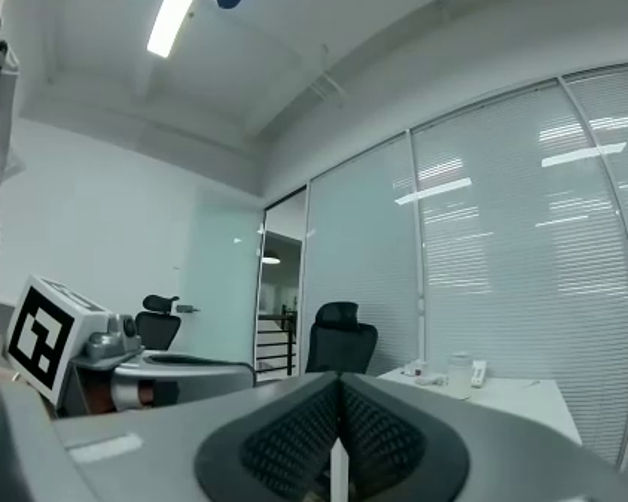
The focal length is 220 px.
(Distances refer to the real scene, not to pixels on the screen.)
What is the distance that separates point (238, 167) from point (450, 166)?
2.467m

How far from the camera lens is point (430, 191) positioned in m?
1.262

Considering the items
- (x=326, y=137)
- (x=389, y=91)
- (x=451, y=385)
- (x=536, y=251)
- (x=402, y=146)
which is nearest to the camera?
(x=451, y=385)

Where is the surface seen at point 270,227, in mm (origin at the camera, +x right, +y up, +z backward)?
(-562, 305, -2874)

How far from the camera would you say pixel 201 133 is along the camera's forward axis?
8.267 feet

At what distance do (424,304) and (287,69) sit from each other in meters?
2.614

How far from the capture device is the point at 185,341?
6.744ft

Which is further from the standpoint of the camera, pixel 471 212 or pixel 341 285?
pixel 341 285

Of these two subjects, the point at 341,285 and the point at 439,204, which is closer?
the point at 439,204

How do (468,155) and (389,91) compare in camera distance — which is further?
(389,91)

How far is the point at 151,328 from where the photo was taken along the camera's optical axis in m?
1.509

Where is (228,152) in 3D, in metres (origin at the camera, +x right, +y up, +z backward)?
(-1.107, 1.253, -2.730)

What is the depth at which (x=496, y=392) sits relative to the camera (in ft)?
1.996

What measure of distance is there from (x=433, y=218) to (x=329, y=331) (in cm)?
95.7

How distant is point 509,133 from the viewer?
0.926 metres

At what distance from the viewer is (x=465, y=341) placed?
3.068 ft

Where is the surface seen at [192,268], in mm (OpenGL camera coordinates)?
(-1272, -175, -2245)

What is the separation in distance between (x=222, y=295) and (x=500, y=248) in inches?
98.46

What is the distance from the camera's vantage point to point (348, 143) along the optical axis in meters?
1.919

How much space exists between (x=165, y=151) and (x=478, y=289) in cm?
308.7

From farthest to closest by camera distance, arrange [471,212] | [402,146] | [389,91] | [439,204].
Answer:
[389,91] > [402,146] > [439,204] > [471,212]

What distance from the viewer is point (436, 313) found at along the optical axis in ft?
3.554

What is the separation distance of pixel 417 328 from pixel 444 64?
1.985m
